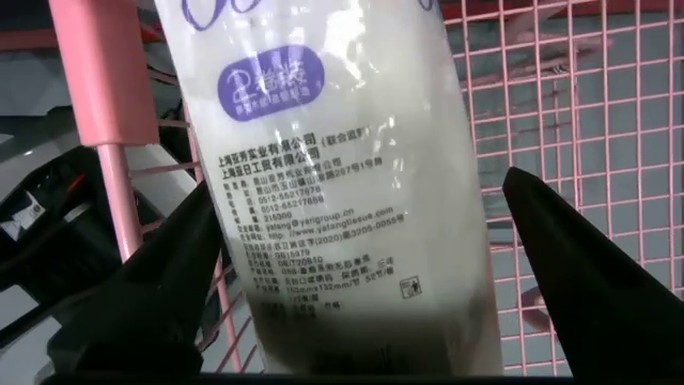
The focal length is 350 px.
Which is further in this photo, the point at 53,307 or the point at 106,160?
the point at 53,307

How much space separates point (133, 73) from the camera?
0.423 ft

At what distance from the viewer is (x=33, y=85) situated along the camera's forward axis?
0.78 m

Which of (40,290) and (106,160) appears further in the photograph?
(40,290)

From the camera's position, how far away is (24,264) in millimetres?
630

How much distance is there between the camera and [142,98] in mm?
133

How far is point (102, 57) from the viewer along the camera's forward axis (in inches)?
4.50

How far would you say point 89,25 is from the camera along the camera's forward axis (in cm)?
11.2

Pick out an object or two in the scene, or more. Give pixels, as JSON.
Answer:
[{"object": "tissue pack", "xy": [320, 160]}]

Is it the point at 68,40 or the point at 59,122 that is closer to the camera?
the point at 68,40

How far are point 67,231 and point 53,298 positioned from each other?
0.12 m

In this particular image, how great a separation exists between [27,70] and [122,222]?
950 mm

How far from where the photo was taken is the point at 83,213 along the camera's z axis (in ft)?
2.12

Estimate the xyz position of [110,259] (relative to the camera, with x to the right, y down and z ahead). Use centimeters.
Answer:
(-43.7, 11.7, 66.0)

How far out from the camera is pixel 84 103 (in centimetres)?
11.3

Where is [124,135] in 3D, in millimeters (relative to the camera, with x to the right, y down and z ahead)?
(-76, -22, 121)

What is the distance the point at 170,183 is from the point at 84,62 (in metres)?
0.54

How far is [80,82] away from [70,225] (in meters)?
0.69
